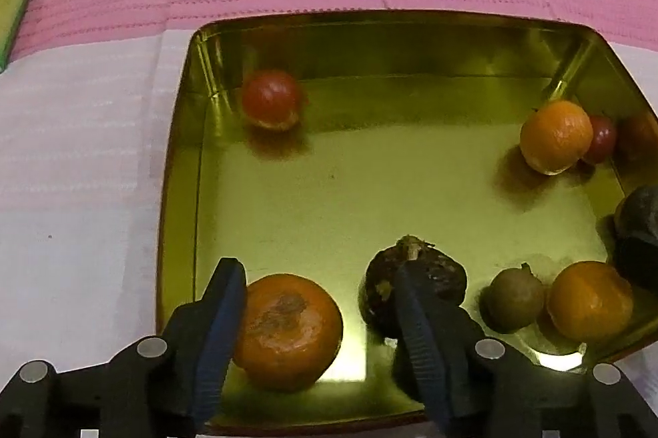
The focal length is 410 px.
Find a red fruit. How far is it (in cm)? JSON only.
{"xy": [603, 140], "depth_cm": 18.4}
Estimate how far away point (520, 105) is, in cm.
22.4
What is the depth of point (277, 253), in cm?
17.5
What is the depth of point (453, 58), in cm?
22.1
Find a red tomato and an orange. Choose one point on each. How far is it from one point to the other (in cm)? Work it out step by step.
Red tomato: at (273, 98), depth ≈ 19.1 cm
Orange: at (288, 341), depth ≈ 12.4 cm
Difference in the image plane ≈ 8.9 cm
Depth difference = 19.1 − 12.4 = 6.7 cm
Straight-line distance = √(difference in the image plane² + depth difference²) = √(8.9² + 6.7²) = 11.1 cm
